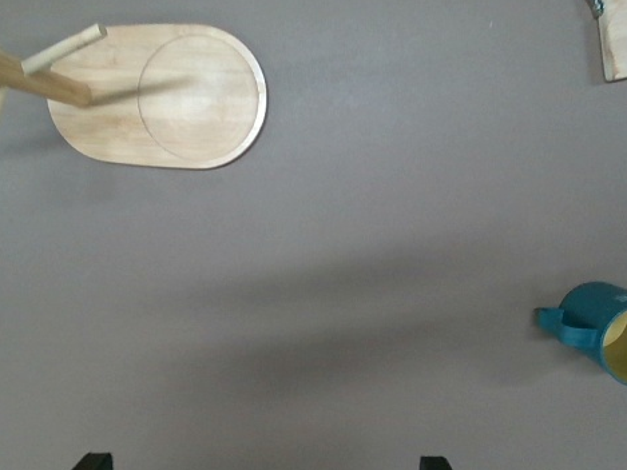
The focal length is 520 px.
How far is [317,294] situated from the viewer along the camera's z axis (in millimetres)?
543

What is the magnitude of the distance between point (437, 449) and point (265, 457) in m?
0.193

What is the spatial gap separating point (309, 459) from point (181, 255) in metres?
0.269

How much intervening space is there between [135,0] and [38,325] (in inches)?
13.86

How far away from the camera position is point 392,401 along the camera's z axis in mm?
556

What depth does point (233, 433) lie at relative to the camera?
0.563 meters

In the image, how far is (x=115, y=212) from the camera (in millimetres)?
535

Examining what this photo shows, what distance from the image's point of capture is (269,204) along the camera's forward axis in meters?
0.532

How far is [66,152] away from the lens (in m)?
0.529

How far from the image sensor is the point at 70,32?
514 mm

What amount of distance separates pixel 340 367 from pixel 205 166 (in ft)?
0.835

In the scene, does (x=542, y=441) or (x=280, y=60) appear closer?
(x=280, y=60)

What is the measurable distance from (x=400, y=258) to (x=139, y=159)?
28.3 cm

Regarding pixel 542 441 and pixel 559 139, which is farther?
pixel 542 441

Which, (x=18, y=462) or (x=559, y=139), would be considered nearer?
(x=559, y=139)

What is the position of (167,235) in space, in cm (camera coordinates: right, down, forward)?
(-15.2, 0.1, 53.7)

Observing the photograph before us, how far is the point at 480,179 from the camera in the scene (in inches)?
20.73

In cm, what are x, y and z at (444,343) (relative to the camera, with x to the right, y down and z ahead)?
(13.9, 11.6, 54.8)

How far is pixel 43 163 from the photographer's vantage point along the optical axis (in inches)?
20.87

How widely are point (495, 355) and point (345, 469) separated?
0.684 ft

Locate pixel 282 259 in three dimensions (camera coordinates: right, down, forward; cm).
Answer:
(-3.2, 2.6, 53.9)
